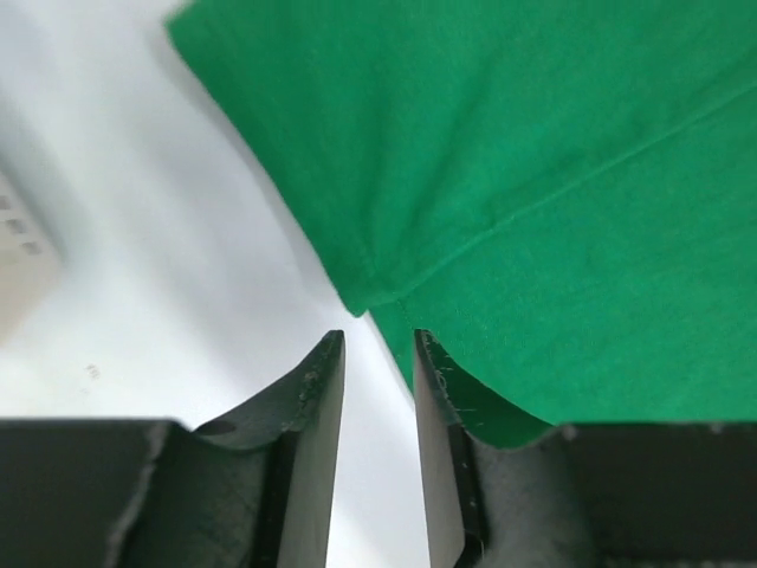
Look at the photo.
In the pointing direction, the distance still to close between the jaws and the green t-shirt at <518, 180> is 6.3 centimeters.
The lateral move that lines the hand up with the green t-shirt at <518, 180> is 5.5 centimeters to the right.
